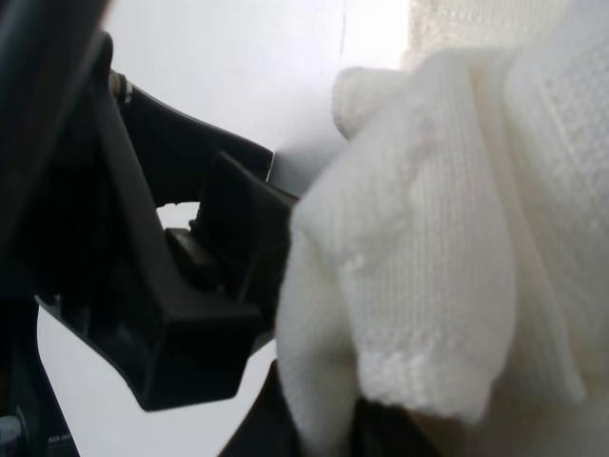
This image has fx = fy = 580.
The surface at (189, 210) and the surface at (322, 61): distance? Measure in centimeters. A rough figure will do. Number only.
Answer: 11
The surface at (461, 25) — depth? Measure in centimeters. A rough figure will do. Number only.
Answer: 15
Measure how far the surface at (461, 25) and the surface at (292, 141) are from each other. Measure in centimeters. A rough figure will do. Number only.
Answer: 8
Let me check the distance from the surface at (151, 16) to the surface at (291, 97). Measure in centimeters. A rough figure will do. Number only.
Answer: 12
The surface at (292, 141) — depth? Measure in centimeters. A rough figure will do. Number only.
Answer: 21
The surface at (151, 16) closer than 21 cm to the lens? Yes or no?
Answer: No
